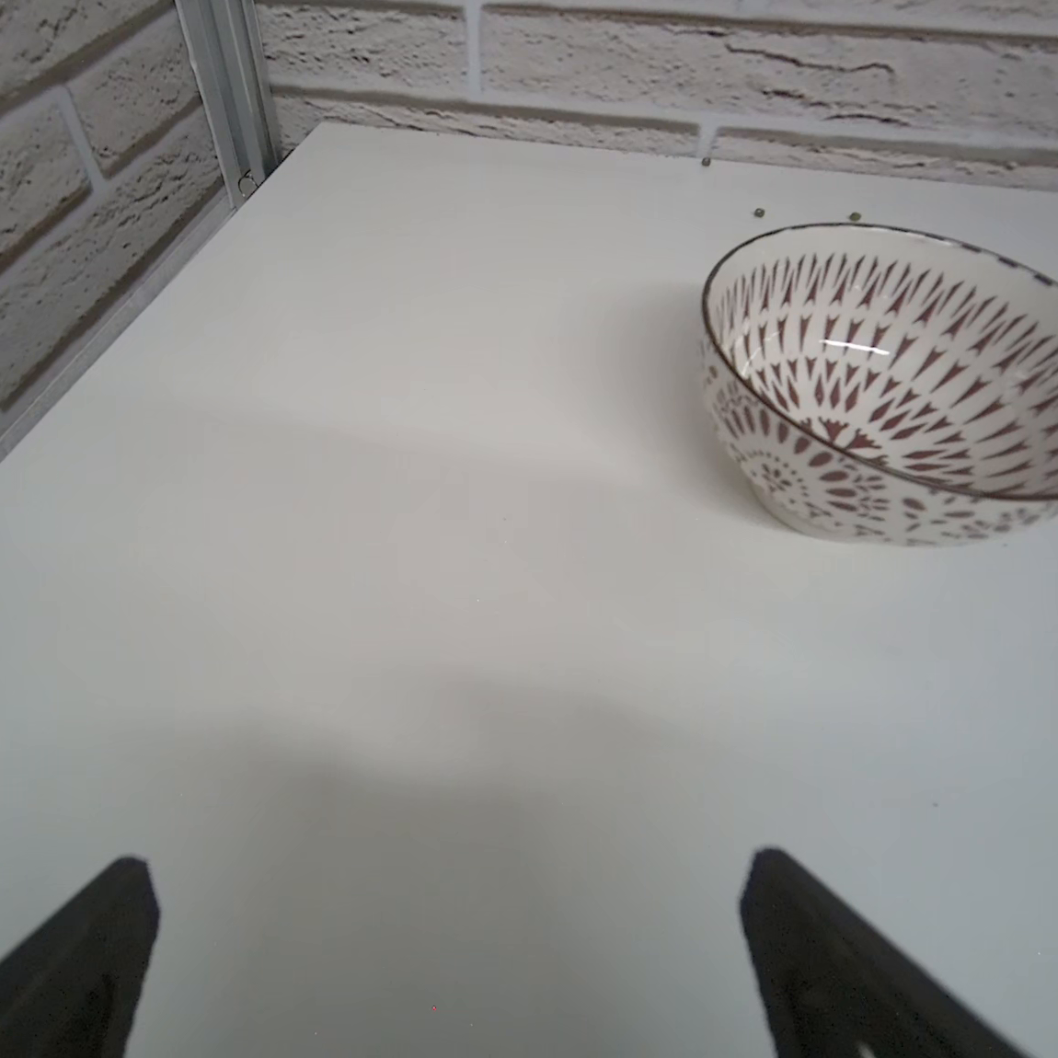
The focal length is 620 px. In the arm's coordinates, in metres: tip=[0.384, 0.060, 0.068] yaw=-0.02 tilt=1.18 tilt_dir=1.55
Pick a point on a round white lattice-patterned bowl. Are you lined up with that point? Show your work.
Round white lattice-patterned bowl: pixel (925, 393)
Going straight down, the gripper lands at: (462, 938)
Gap right in the image ~ 0.162 m
Gap up in the image ~ 0.145 m
Image right, in the arm's axes = (cos(yaw), sin(yaw)) = (cos(-0.02), sin(-0.02)) = (1.000, -0.020)
Image up, in the arm's axes = (-sin(yaw), cos(yaw)) = (0.020, 1.000)
Move = gap right * image right + gap up * image up = 0.162 * (1.000, -0.020) + 0.145 * (0.020, 1.000) = (0.165, 0.142) m
Goal = tip + move = (0.384, 0.060) + (0.165, 0.142) = (0.549, 0.202) m
Length of the move = sqrt(0.165**2 + 0.142**2) = 0.218 m
Lined up (within 0.02 m)? 0.218 >= 0.02, so no
